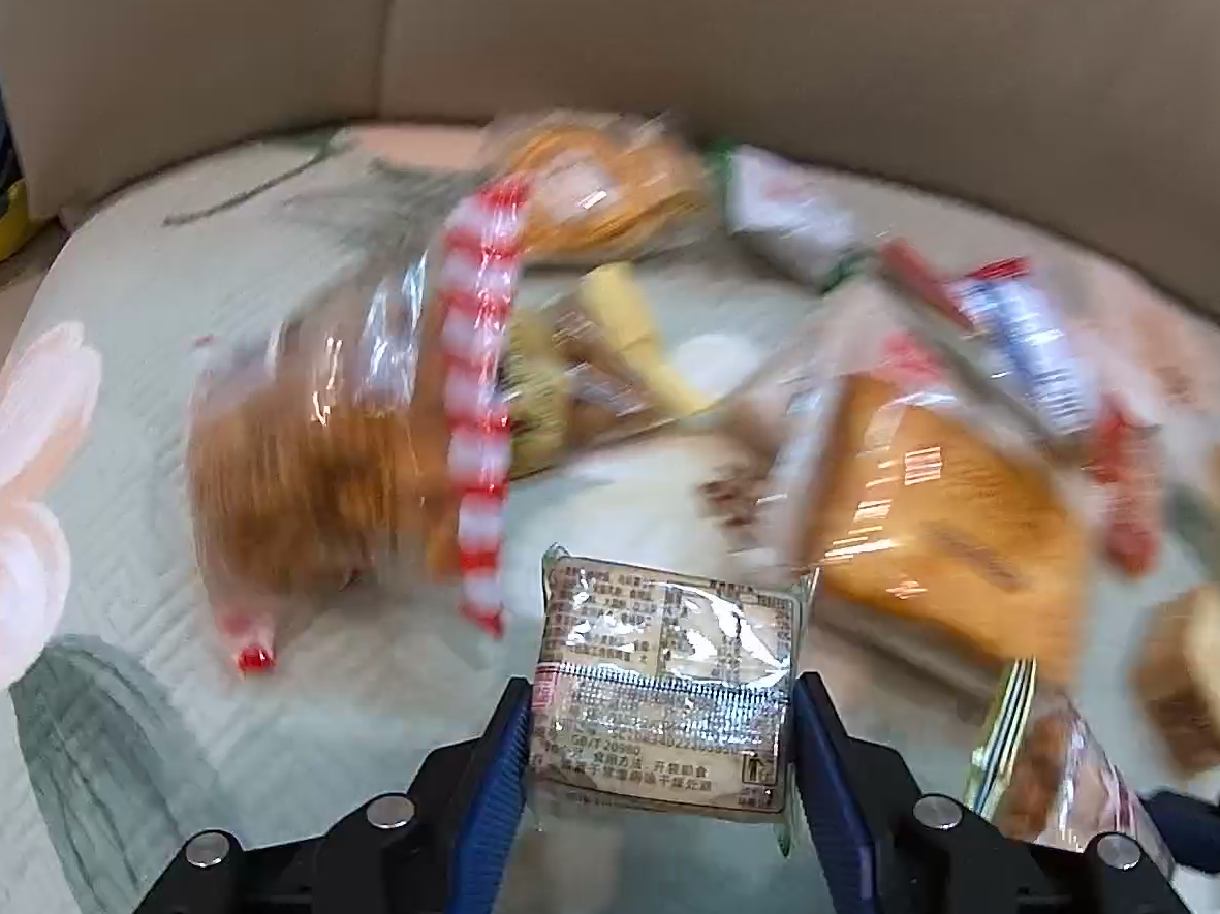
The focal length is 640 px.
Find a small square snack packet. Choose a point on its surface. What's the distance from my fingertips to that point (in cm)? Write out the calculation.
Where the fingertips would meet: pixel (656, 707), depth ~ 13.1 cm
Small square snack packet: pixel (667, 690), depth ~ 10.6 cm
Ahead = object depth - fingertip depth = 10.6 - 13.1 = -2.5 cm
Right of the fingertips ~ 0.2 cm
Down from the fingertips ~ -0.9 cm
Total distance = sqrt(ahead**2 + right**2 + down**2) = sqrt((-2.5)**2 + 0.2**2 + (-0.9)**2) = 2.7 cm
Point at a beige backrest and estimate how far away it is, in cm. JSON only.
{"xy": [763, 8], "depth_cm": 20.7}
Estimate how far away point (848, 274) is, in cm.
24.5
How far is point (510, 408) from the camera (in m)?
0.18
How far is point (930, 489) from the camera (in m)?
0.17
